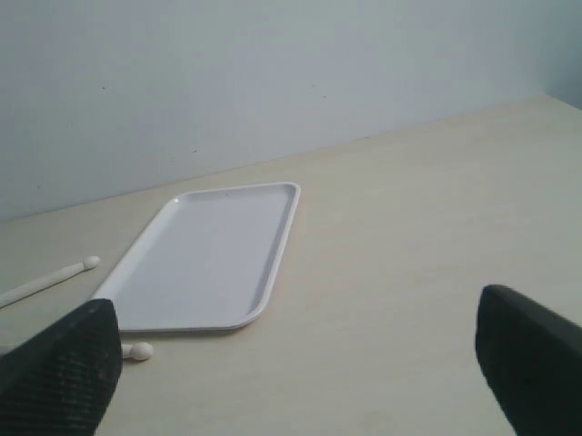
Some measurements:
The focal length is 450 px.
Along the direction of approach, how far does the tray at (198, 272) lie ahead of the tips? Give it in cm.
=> About 33.0 centimetres along the axis.
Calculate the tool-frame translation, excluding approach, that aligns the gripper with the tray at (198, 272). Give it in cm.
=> Move 9.6 centimetres to the left and 16.9 centimetres down.
